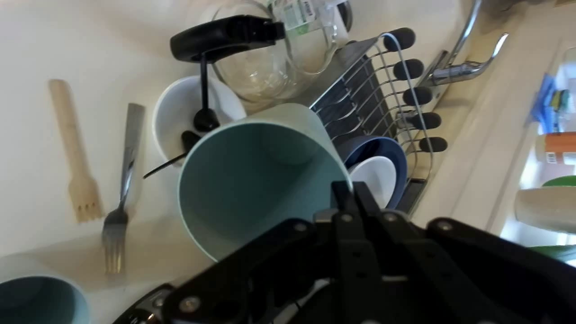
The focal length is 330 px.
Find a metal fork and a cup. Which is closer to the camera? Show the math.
Metal fork: pixel (117, 218), depth ≈ 39.2 cm
Cup: pixel (240, 203), depth ≈ 21.2 cm
Comparison: 21.2 < 39.2
Closer to the camera: cup
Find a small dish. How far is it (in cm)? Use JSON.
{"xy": [178, 104], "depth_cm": 41.9}
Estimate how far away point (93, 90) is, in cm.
36.9
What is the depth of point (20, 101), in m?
0.328
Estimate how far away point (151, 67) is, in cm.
41.0
